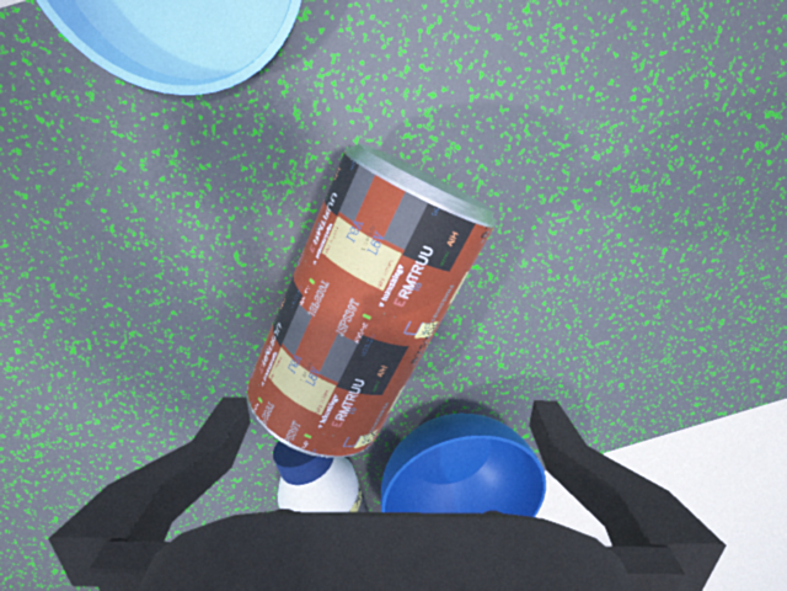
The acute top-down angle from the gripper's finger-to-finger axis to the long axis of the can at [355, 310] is 65°.
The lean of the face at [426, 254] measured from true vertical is 83°.
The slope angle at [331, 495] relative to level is 41°.
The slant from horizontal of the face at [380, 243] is 22°.
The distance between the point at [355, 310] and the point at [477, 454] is 0.17m.
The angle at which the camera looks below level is 65°.
